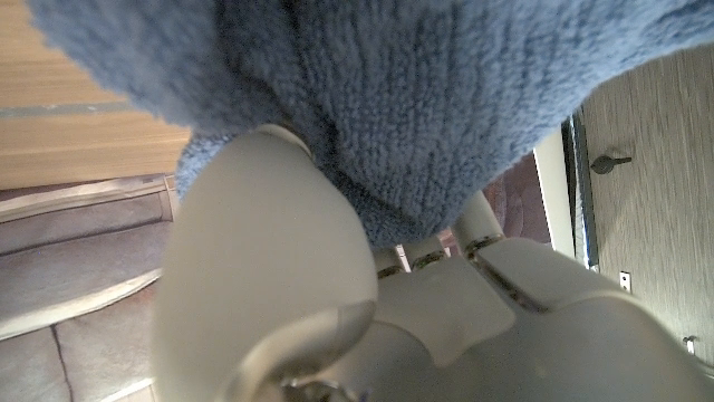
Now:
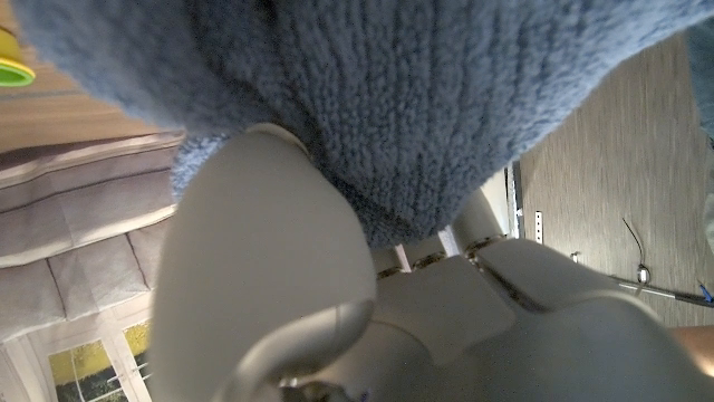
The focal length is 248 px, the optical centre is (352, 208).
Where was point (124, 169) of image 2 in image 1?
[64, 228]
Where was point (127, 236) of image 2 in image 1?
[55, 329]
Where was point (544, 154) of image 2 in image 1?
[633, 201]
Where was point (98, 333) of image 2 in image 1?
out of view
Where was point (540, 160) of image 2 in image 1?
[626, 207]
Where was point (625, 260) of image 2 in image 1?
out of view
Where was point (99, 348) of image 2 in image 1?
out of view
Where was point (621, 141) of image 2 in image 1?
out of view
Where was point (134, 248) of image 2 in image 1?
[63, 348]
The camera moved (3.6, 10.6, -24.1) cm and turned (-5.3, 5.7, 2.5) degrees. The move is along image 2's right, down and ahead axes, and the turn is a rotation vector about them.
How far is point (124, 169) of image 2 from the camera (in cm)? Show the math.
Match in image 1: (64, 228)
Lens distortion: small
Without the rotation = (64, 228) rotated by (5.3, -5.7, -2.5) degrees = (1, 221)
Parallax in x = 1 - 124 = -123 px
Pixels from centre = 1 - 352 = -351 px
Depth = (focal length * move right - pixels from centre * move ahead) / parallax = (248 * 3.6 - (-351) * (-24.1)) / (-123) = (892.8 - 8459.1) / (-123) = -7566.3 / (-123) = 61.5 cm
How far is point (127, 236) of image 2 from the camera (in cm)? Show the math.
Match in image 1: (55, 329)
Lens distortion: small, but non-square pixels can throw off triangulation
Estimated depth ~ 61.8 cm
